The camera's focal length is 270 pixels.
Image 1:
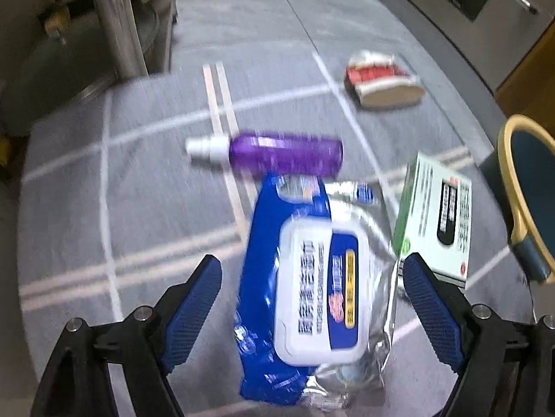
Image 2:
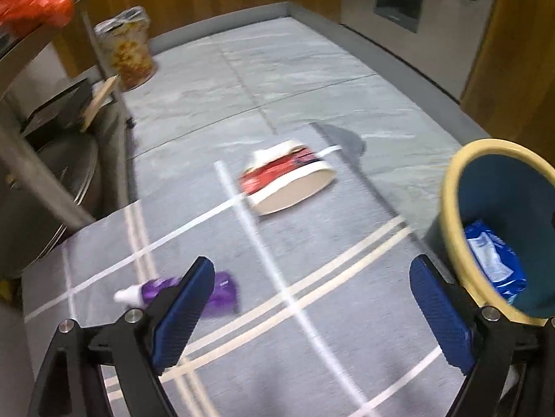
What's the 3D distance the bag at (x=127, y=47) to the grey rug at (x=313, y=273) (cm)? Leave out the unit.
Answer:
103.8
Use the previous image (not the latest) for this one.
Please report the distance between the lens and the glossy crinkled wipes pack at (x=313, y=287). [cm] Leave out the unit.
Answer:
15.7
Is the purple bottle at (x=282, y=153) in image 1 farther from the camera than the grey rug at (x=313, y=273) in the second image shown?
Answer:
Nope.
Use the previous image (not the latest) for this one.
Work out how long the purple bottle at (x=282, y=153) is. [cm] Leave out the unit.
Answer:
12.7
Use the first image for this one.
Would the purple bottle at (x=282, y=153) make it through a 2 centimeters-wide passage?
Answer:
Nope.
